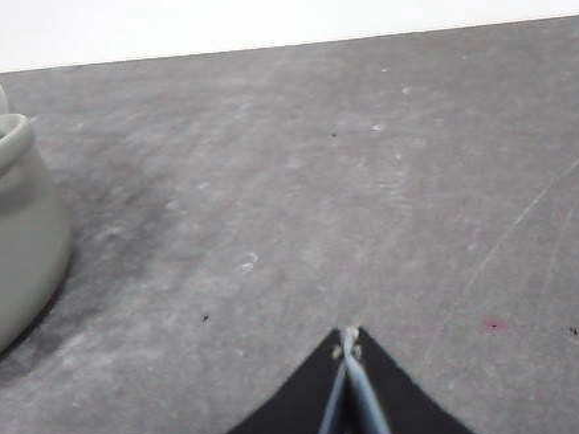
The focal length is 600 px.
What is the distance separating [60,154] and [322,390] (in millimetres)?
559

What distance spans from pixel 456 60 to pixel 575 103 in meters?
0.170

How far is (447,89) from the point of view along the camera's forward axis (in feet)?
1.843

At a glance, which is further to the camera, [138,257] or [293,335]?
[138,257]

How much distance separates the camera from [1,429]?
0.305m

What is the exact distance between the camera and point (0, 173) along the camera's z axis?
0.309 meters

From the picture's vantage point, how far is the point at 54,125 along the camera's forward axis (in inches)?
26.67

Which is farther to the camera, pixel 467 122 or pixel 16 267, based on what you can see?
pixel 467 122

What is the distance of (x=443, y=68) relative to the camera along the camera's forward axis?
0.609 m

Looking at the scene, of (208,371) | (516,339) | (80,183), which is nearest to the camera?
(516,339)

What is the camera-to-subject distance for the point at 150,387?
0.307 meters

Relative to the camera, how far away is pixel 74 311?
377 mm

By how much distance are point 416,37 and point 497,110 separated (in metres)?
0.252

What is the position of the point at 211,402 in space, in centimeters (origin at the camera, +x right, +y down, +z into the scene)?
(-3.7, 8.9, 29.0)

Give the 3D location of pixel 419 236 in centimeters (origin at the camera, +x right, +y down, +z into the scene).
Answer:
(8.1, 1.2, 36.8)

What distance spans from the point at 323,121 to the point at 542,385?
13.75 inches

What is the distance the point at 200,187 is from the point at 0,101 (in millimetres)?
169

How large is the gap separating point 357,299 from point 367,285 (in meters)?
0.014

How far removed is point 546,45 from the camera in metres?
0.611

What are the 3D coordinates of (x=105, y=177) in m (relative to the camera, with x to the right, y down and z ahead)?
(-0.157, -0.033, 0.535)

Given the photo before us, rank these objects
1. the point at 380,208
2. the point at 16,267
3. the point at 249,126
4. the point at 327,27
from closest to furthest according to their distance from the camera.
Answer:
the point at 16,267 < the point at 380,208 < the point at 249,126 < the point at 327,27

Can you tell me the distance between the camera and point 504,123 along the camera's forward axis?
475 mm
